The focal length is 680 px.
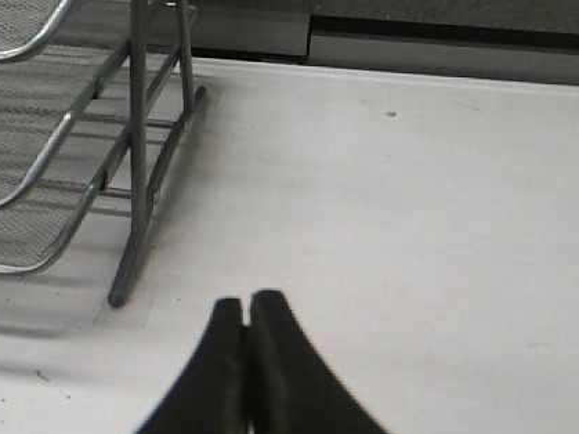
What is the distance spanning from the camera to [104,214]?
473 millimetres

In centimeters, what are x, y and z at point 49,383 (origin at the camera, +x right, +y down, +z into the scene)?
(-12.6, 8.7, 35.8)

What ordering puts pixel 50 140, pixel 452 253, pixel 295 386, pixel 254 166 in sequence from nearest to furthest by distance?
pixel 295 386 < pixel 50 140 < pixel 452 253 < pixel 254 166

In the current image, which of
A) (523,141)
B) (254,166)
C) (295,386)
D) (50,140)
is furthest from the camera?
(523,141)

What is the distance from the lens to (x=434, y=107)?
63.5 centimetres

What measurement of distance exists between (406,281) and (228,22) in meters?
0.35

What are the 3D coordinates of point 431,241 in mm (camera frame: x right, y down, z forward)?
(97, 16, 477)

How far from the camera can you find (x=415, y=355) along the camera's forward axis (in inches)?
15.51

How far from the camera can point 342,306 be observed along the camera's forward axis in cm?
42.1

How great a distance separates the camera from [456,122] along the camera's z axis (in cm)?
61.3

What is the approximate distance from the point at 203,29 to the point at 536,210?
363 mm

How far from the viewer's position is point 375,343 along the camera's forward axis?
0.40 meters

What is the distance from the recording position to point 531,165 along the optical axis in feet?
1.85

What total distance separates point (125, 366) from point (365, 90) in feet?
1.25

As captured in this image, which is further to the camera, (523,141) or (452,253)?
(523,141)

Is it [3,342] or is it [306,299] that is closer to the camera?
[3,342]

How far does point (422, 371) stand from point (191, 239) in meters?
0.17

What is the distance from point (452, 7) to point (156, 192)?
34.8 cm

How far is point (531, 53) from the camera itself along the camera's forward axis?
681 mm

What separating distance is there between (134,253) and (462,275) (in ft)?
0.69

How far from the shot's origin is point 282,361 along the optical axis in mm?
90

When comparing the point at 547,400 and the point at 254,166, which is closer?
the point at 547,400

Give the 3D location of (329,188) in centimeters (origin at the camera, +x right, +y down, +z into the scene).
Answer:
(3.0, -2.2, 51.9)
